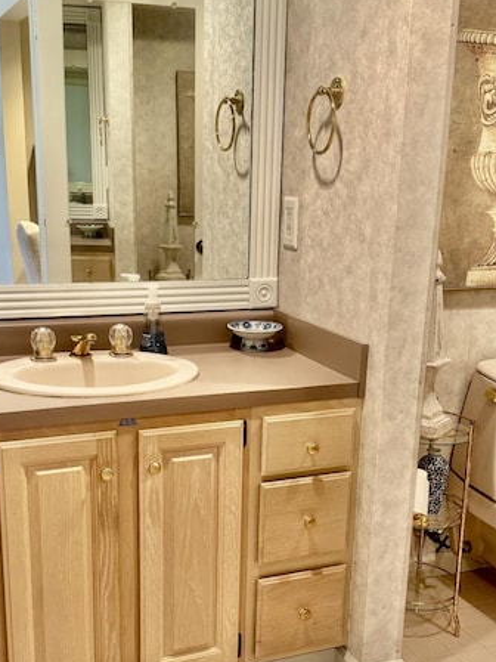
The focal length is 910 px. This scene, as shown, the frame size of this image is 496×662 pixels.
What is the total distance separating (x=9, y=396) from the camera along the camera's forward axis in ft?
6.73

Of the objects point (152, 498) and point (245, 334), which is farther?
point (245, 334)

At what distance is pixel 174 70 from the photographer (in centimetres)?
255

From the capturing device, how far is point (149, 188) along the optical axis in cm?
255

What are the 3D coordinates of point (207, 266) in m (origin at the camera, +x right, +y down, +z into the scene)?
(-0.12, -0.18, 2.63)

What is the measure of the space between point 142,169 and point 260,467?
89 cm

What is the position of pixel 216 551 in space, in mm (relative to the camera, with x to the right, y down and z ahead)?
(-80, 552, 2235)

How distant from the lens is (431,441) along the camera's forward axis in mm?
2695

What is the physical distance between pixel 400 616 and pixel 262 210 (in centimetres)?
121

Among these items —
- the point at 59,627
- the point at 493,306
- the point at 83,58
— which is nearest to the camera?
the point at 59,627

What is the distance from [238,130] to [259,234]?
0.95ft

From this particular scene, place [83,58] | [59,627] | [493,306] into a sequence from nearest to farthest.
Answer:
[59,627]
[83,58]
[493,306]

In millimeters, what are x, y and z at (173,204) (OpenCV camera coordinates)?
(-206, -346, 2576)

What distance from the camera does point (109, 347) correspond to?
8.18 feet

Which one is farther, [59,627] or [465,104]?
[465,104]

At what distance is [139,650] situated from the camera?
2194 mm

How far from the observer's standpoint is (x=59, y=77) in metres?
2.45

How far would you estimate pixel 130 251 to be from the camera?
254 centimetres

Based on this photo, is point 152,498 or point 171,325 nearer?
point 152,498

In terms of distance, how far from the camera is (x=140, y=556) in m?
2.15

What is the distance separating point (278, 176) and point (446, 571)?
4.76 ft

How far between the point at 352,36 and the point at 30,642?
5.36 ft

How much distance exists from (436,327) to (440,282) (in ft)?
0.54
